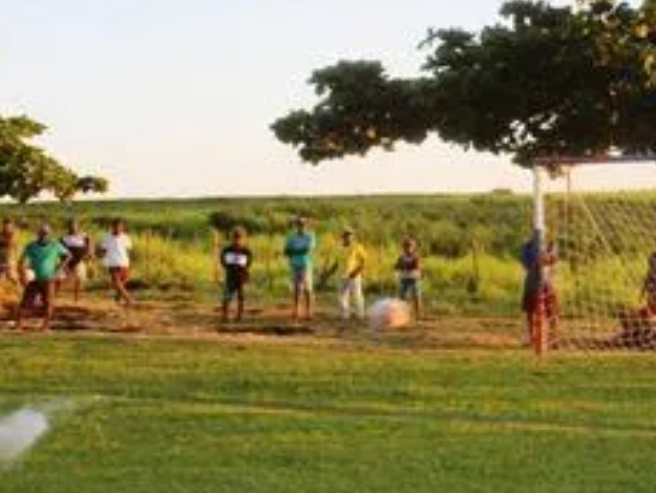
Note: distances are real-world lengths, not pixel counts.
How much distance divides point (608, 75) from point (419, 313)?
17.8 ft

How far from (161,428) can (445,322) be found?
12770 millimetres

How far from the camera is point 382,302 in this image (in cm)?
2436

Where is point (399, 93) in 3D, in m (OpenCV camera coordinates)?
(0.94, -2.01, 24.34)

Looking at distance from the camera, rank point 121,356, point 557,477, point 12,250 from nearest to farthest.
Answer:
point 557,477 → point 121,356 → point 12,250

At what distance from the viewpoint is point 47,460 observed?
11524 mm

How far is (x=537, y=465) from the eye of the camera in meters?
10.7

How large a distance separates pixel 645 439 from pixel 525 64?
471 inches

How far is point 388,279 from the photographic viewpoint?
107 feet

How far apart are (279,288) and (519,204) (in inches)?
1545

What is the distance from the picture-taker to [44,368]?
18.4m

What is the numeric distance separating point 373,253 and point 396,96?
11423mm

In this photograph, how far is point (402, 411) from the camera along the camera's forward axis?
13.9 meters

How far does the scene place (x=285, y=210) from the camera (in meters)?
65.1

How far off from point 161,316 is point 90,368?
8467mm

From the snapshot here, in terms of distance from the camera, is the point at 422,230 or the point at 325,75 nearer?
the point at 325,75

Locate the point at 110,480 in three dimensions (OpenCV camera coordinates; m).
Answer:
(-1.20, 1.29, 10.62)

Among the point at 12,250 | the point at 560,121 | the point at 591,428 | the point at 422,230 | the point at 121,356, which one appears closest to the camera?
the point at 591,428

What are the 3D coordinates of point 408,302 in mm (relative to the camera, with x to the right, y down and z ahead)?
(1103, 767, 25501)

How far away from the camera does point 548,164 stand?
21.3m

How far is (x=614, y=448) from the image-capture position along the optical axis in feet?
37.5

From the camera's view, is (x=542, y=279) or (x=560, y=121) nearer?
(x=542, y=279)

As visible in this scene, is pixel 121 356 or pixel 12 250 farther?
pixel 12 250
